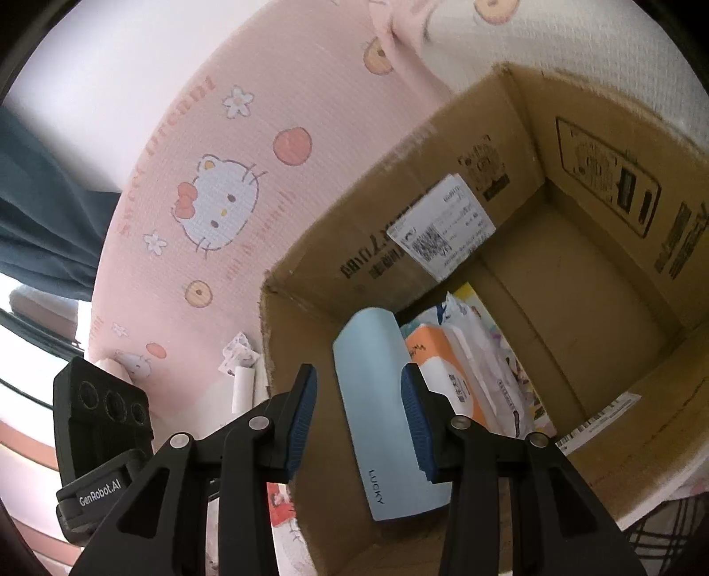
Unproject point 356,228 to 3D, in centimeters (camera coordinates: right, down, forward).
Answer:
(0.0, -5.6, 20.9)

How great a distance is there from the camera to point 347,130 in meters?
0.372

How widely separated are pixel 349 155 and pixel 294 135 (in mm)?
96

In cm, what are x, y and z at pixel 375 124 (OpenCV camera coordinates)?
(3.1, -27.6, 36.7)

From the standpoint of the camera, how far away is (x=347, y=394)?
0.637 feet

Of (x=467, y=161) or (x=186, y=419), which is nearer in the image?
(x=467, y=161)

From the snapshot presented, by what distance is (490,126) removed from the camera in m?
0.164

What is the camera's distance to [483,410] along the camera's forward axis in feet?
0.517

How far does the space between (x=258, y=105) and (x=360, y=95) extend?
162 mm

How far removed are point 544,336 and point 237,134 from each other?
49.4 cm

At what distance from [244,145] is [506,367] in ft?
1.505

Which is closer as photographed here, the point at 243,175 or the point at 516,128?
the point at 516,128

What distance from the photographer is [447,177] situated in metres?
0.190

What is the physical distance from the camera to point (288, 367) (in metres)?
0.189

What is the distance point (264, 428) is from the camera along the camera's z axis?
2.93 inches

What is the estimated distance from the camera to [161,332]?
21.25 inches

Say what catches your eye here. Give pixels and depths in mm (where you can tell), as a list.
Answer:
- orange pack [447,375]: 164 mm
- corrugated cardboard box [589,145]

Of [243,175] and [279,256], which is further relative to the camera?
[279,256]
